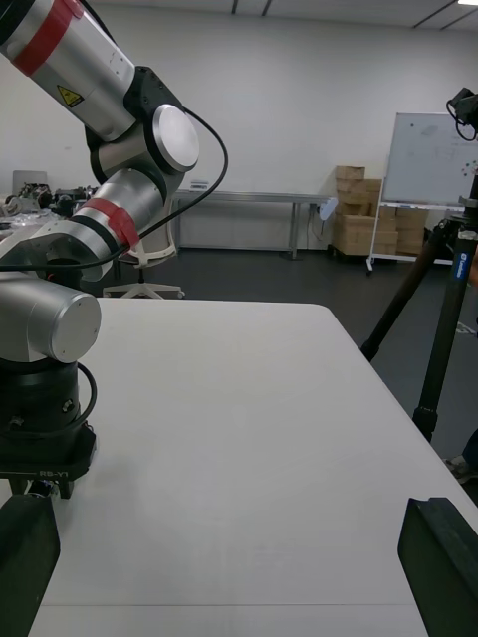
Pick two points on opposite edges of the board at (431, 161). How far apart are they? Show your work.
Physical span ≈ 91.6 cm
Opposite edges: (428, 203), (435, 114)
Apparent span = sqrt((435 - 428)^2 + (203 - 114)^2) = 89 px
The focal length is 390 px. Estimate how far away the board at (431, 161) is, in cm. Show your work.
Distance from the camera = focal length * physical span / apparent span = 390 * 91.6 / 89 = 401.4 cm
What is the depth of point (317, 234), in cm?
531.1
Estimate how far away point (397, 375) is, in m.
2.445
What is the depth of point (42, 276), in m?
0.372
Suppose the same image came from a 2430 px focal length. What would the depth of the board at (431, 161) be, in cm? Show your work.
Distance from the camera = focal length * physical span / apparent span = 2430 * 91.6 / 89 = 2501.0 cm
